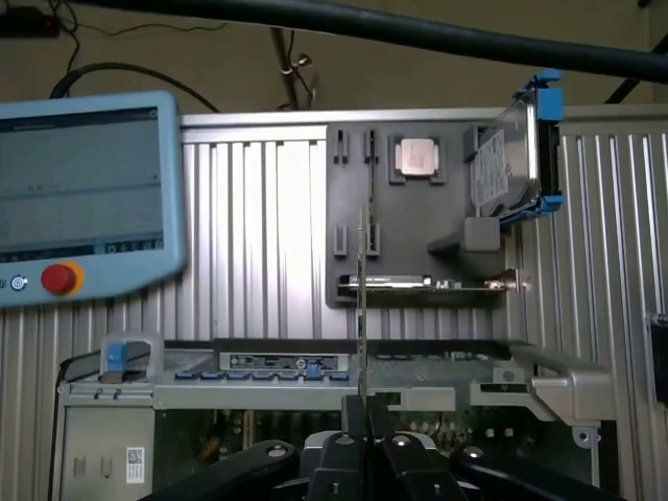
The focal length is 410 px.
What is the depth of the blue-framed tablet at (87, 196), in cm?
46.3
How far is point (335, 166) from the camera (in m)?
0.481
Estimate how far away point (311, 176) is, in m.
0.489
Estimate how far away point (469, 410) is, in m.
0.445
